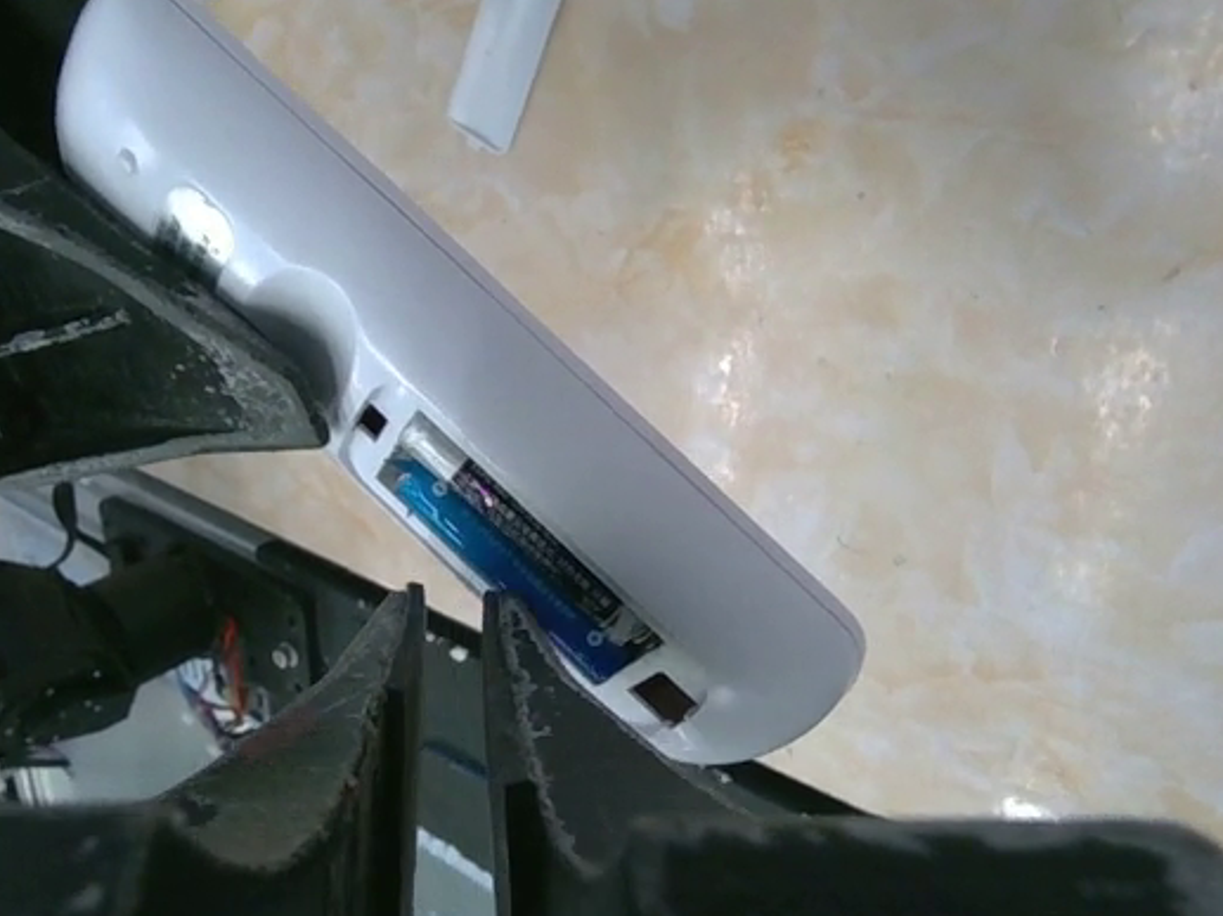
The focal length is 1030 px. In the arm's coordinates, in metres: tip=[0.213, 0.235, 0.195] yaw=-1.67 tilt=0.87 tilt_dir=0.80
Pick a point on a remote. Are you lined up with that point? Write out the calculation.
Remote: pixel (542, 398)
Going straight down, the gripper lands at: (471, 595)
Offset right in the image ~ 0.011 m
Offset up in the image ~ 0.032 m
Image right, in the arm's axes = (cos(yaw), sin(yaw)) = (cos(-1.67), sin(-1.67)) = (-0.099, -0.995)
Image up, in the arm's axes = (-sin(yaw), cos(yaw)) = (0.995, -0.099)
Move = offset right * image right + offset up * image up = 0.011 * (-0.099, -0.995) + 0.032 * (0.995, -0.099) = (0.031, -0.014) m
New position = tip + move = (0.213, 0.235) + (0.031, -0.014) = (0.244, 0.221) m
Length of the move = sqrt(0.031**2 + (-0.014)**2) = 0.034 m
Lined up (within 0.02 m)? 0.034 >= 0.02, so no
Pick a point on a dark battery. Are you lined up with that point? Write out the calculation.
Dark battery: pixel (519, 521)
Going straight down, the gripper lands at: (471, 595)
Offset right in the image ~ 0.009 m
Offset up in the image ~ 0.016 m
Image right, in the arm's axes = (cos(yaw), sin(yaw)) = (cos(-1.67), sin(-1.67)) = (-0.099, -0.995)
Image up, in the arm's axes = (-sin(yaw), cos(yaw)) = (0.995, -0.099)
Move = offset right * image right + offset up * image up = 0.009 * (-0.099, -0.995) + 0.016 * (0.995, -0.099) = (0.015, -0.011) m
New position = tip + move = (0.213, 0.235) + (0.015, -0.011) = (0.228, 0.224) m
Length of the move = sqrt(0.015**2 + (-0.011)**2) = 0.019 m
Lined up (within 0.02 m)? 0.019 < 0.02, so yes
